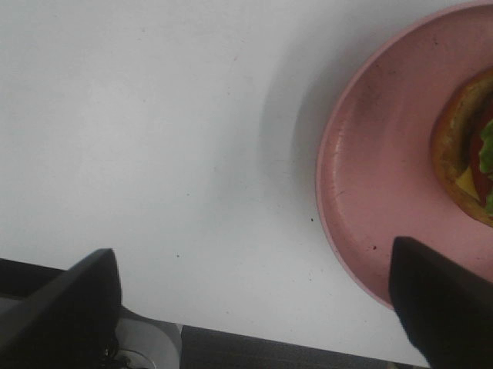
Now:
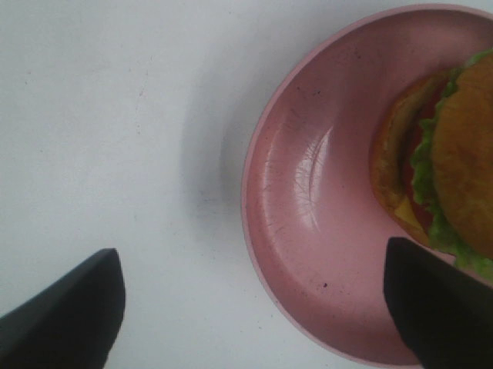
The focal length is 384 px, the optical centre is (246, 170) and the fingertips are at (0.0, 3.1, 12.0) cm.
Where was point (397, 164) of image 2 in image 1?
[461, 142]
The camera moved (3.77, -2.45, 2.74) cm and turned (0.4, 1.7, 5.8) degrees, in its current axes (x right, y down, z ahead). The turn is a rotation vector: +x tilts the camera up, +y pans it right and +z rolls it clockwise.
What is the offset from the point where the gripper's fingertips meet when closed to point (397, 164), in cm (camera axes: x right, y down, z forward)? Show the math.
Same point in image 1: (461, 142)
Lens distortion: small
With the camera's turn undone = (461, 142) rotated by (-0.4, -1.7, -5.8) degrees = (442, 124)
Parallax in x = 442 - 397 = 45 px
Pixels from centre = 442 - 246 = 196 px
Depth = (focal length * move right - pixels from centre * move ahead) / parallax = (384 * 3.77 - 196 * 2.74) / 45 = (1447.68 - 537.04) / 45 = 910.64 / 45 = 20.2 cm
Right of the camera = (x - centre x) * depth / focal length = (397 - 246) * 20.2 / 384 = 7.9 cm
Down from the camera = (y - centre y) * depth / focal length = (164 - 170) * 20.2 / 384 = -0.3 cm
Offset = (right, down, depth) - fingertips = (7.9, -0.3, 20.2) - (0.0, 3.1, 12.0) = (7.9, -3.4, 8.2) cm
Between the fingers? no
